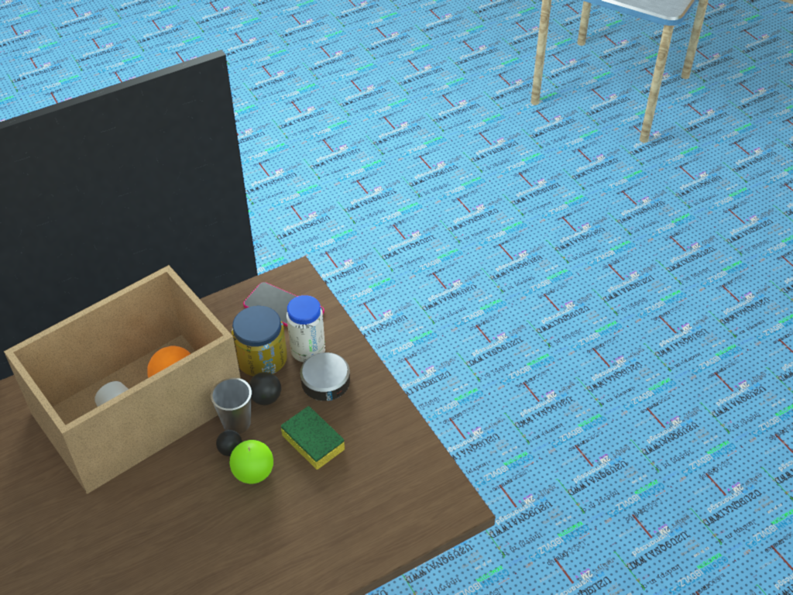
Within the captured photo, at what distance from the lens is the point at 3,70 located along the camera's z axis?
364.0 cm

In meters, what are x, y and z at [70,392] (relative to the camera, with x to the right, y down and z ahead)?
(-0.558, 0.163, 1.835)

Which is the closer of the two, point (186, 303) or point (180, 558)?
point (180, 558)

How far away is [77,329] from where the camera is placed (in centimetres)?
175.3

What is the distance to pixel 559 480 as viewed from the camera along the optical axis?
2.56 metres

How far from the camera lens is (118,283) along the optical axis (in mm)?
2310

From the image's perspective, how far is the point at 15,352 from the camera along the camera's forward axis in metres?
1.70

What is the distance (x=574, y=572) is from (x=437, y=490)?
2.689ft

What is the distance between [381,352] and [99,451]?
4.044ft

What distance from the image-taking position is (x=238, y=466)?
1.69 m

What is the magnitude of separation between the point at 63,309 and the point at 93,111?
49.3cm

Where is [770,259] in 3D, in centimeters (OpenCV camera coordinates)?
(106.6, -10.9, 304.6)

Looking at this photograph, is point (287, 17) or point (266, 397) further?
point (287, 17)

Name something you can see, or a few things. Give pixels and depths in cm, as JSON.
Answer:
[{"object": "cup", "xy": [233, 404], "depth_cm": 180.3}]

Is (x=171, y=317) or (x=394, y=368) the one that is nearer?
(x=171, y=317)

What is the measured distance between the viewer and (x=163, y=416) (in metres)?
1.72

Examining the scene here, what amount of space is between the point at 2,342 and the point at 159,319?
56.6 centimetres

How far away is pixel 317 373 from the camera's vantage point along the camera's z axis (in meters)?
1.83
